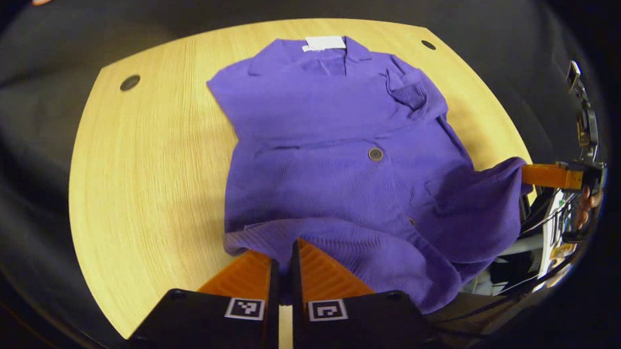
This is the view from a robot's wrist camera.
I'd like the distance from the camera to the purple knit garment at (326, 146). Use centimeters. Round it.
31 centimeters, roughly.
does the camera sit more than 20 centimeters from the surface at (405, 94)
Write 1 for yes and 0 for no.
1
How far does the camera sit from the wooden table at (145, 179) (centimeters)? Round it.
The camera is 26 centimeters from the wooden table at (145, 179).
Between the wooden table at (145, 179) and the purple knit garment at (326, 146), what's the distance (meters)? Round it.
They're about 0.29 meters apart.
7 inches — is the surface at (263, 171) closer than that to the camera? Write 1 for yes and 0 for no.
0
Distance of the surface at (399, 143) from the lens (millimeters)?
329 millimeters, roughly.
